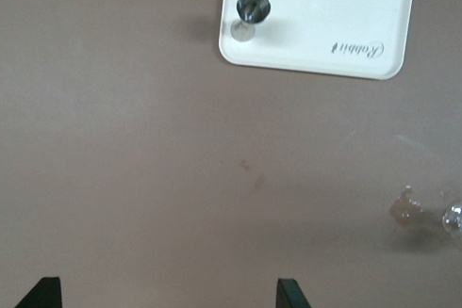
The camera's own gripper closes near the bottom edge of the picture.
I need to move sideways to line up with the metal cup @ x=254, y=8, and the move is 9.6 centimeters to the right.
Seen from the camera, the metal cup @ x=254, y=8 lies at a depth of 49.8 centimeters.
